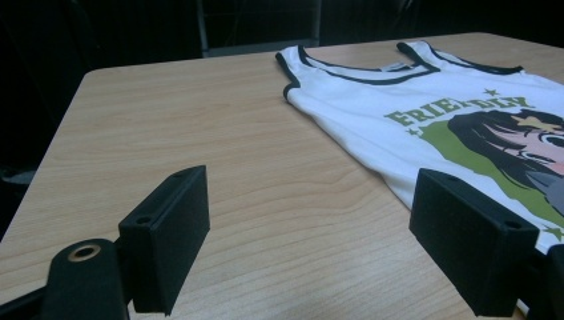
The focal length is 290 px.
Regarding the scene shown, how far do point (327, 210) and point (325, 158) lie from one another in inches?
2.32

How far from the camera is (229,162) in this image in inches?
8.97

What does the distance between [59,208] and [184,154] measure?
3.54 inches

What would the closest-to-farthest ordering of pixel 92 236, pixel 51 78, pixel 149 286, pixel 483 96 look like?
pixel 149 286 → pixel 92 236 → pixel 483 96 → pixel 51 78

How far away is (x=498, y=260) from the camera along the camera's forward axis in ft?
0.21

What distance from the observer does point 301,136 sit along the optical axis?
26.1 cm

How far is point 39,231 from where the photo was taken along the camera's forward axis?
0.555ft

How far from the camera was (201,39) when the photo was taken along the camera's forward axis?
1.72m

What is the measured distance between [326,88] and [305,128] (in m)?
0.10

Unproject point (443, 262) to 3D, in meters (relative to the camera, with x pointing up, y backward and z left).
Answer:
(-0.030, -0.084, -0.047)

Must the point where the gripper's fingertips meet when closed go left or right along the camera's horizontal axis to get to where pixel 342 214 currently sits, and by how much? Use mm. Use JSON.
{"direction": "right", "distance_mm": 28}

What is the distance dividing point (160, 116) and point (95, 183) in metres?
0.11

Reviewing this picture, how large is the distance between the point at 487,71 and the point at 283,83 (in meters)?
0.28

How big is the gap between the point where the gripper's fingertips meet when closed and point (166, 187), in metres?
0.05

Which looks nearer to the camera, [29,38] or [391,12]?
[29,38]

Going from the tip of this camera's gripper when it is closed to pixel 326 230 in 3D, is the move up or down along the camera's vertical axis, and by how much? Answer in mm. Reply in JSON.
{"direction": "down", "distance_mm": 34}

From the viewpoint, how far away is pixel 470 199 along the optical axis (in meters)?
0.08

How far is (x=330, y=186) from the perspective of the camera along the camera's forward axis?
0.20 meters

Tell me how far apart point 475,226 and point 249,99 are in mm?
287

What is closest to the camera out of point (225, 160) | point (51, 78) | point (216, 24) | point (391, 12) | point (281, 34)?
point (225, 160)

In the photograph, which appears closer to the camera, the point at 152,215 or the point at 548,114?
the point at 152,215

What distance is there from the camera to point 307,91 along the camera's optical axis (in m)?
0.34

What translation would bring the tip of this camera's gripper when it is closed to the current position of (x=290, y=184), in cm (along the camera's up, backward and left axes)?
(-1.0, -9.2, 0.4)

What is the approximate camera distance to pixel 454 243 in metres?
0.08

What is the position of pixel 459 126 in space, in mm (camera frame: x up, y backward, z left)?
(32, -272, -168)

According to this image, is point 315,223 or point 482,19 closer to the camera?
point 315,223

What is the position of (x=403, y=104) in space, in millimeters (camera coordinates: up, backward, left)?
(60, -312, -131)
